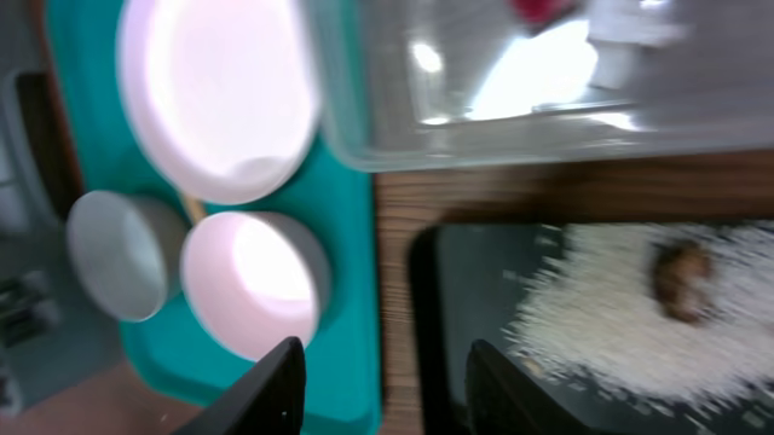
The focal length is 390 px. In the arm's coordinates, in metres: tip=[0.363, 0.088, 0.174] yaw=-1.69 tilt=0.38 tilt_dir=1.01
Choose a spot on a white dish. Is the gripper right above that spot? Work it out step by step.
White dish: pixel (219, 86)
Where the gripper would land: (479, 201)
Gap right in the picture ≈ -0.202 m
Gap up in the picture ≈ 0.075 m
Picture right, in the arm's axes = (cos(yaw), sin(yaw)) = (cos(-1.69), sin(-1.69)) = (-0.119, -0.993)
Picture up, in the arm's axes = (-sin(yaw), cos(yaw)) = (0.993, -0.119)
Move = gap right × picture right + gap up × picture up = -0.202 × (-0.119, -0.993) + 0.075 × (0.993, -0.119) = (0.099, 0.192) m
New position = tip + move = (0.363, 0.088) + (0.099, 0.192) = (0.462, 0.280) m
Distance to move = √(0.099² + 0.192²) = 0.216 m
Lined up (within 0.02 m)? 0.216 ≥ 0.02, so no
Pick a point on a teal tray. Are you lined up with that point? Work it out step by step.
Teal tray: pixel (189, 369)
Where the gripper would land: (479, 201)
Gap right in the picture ≈ -0.290 m
Gap up in the picture ≈ -0.210 m
Picture right, in the arm's axes = (cos(yaw), sin(yaw)) = (cos(-1.69), sin(-1.69)) = (-0.119, -0.993)
Picture up, in the arm's axes = (-sin(yaw), cos(yaw)) = (0.993, -0.119)
Move = gap right × picture right + gap up × picture up = -0.290 × (-0.119, -0.993) + (-0.210) × (0.993, -0.119) = (-0.174, 0.313) m
New position = tip + move = (0.363, 0.088) + (-0.174, 0.313) = (0.189, 0.401) m
Distance to move = √((-0.174)² + 0.313²) = 0.358 m
Lined up (within 0.02 m)? 0.358 ≥ 0.02, so no
